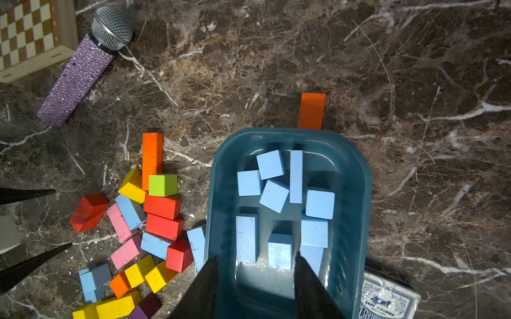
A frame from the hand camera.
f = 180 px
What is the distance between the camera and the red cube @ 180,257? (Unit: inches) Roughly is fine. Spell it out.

Ten inches.

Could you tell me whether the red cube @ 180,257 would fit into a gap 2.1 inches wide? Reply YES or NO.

YES.

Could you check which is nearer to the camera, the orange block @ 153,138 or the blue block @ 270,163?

The blue block.

